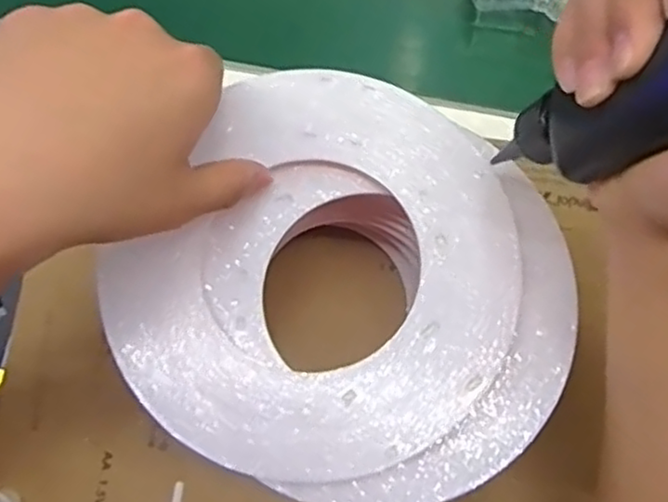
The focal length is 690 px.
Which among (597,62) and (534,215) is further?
(534,215)

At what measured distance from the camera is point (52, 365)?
0.42 meters

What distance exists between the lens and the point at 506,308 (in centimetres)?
32.0

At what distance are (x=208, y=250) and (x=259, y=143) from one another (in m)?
0.06

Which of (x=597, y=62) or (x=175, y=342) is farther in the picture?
(x=175, y=342)

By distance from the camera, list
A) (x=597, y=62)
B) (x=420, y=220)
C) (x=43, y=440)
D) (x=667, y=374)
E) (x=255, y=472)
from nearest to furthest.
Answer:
(x=597, y=62) → (x=667, y=374) → (x=255, y=472) → (x=420, y=220) → (x=43, y=440)

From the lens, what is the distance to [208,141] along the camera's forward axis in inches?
12.99

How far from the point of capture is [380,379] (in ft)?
1.01

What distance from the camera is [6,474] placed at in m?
0.40

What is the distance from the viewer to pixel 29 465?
0.40m

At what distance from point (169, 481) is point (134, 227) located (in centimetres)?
20.7

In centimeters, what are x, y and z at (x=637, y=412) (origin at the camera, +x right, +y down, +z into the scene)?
(12.9, 6.8, 28.8)

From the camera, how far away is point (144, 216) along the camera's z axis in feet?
0.86

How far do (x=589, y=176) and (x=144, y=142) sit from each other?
16.1 cm

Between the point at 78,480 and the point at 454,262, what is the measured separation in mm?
260

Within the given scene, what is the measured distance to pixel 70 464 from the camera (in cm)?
40.7

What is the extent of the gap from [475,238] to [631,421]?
4.17 inches

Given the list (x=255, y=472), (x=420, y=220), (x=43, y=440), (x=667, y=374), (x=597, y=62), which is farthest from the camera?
(x=43, y=440)

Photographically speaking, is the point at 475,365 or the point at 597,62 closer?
the point at 597,62

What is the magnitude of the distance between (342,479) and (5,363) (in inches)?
9.55

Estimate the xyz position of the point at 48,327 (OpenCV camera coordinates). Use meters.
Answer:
(-0.176, 0.047, 0.423)

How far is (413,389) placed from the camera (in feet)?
1.01

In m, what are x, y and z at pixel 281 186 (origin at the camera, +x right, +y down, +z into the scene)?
(-0.026, -0.032, 0.338)
